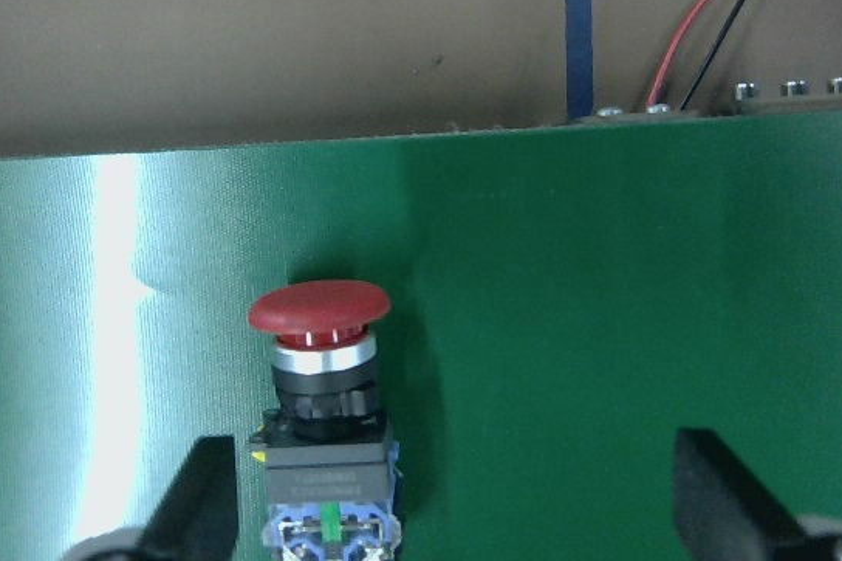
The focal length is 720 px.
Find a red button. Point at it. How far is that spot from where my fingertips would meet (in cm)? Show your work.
Where the fingertips would meet: at (450, 448), depth ≈ 16.0 cm
Red button: at (318, 313), depth ≈ 19.8 cm
Ahead = object depth − fingertip depth = 19.8 − 16.0 = 3.8 cm
Right of the fingertips ≈ -3.4 cm
Down from the fingertips ≈ -2.3 cm
Straight-line distance = √(ahead² + right² + down²) = √(3.8² + (-3.4)² + (-2.3)²) = 5.6 cm
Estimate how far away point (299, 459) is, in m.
0.20
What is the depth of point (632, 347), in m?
0.22
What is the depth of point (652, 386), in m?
0.22
